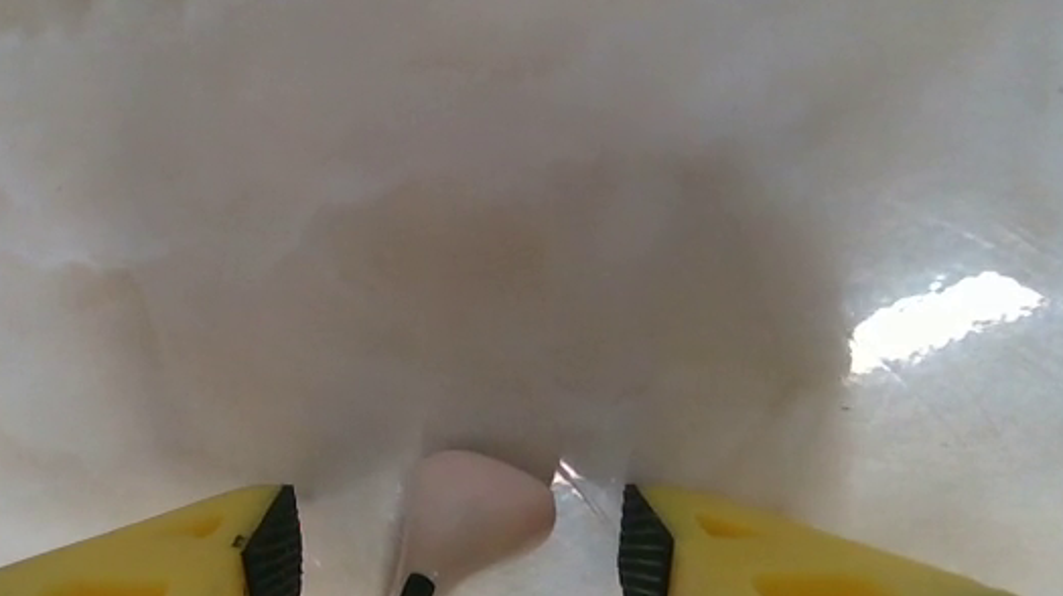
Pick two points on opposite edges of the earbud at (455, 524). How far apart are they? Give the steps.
True span ≈ 1.4 cm
Edges: (417, 464), (483, 569)
Apparent span = √((483 − 417)² + (569 − 464)²) = 124 px
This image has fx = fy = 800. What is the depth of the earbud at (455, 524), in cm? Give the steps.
Depth = focal length × true span / apparent span = 800 × 1.4 / 124 = 9.0 cm
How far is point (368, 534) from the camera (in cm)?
10.0
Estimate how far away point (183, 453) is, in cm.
10.1
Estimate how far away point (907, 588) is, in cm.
6.6
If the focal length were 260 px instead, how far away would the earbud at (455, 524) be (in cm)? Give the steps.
Depth = focal length × true span / apparent span = 260 × 1.4 / 124 = 2.9 cm
